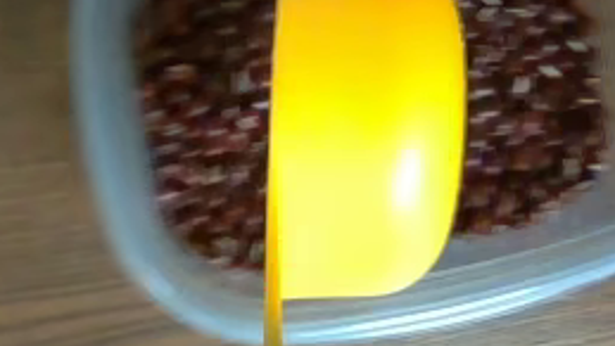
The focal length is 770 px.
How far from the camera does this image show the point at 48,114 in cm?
24.0

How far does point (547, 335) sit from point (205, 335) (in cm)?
11.8

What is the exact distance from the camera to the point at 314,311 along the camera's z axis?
0.18 meters

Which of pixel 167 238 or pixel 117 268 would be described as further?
pixel 117 268

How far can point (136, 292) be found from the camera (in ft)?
0.80

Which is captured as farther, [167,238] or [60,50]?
[60,50]

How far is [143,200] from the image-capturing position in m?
0.17

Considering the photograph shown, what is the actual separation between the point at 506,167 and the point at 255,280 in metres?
0.08

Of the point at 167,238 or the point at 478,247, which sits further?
the point at 478,247

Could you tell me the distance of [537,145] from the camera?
0.23 metres

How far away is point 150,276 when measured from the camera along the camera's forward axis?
17.4 cm

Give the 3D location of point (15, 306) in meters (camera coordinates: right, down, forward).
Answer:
(-0.090, 0.041, 0.237)

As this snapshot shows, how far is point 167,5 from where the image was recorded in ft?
0.65

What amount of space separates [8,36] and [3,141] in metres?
0.03

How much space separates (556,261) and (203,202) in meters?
0.09

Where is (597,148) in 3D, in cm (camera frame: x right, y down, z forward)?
(8.6, -0.8, 23.0)

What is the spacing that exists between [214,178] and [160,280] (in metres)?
0.04

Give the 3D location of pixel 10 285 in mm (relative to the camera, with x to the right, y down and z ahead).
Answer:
(-91, 34, 237)

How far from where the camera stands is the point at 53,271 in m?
0.24

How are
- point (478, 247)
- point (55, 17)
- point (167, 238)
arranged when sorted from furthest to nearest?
point (55, 17) > point (478, 247) > point (167, 238)

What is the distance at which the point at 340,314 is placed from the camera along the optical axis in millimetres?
181

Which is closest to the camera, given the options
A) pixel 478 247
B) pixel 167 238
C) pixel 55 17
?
pixel 167 238
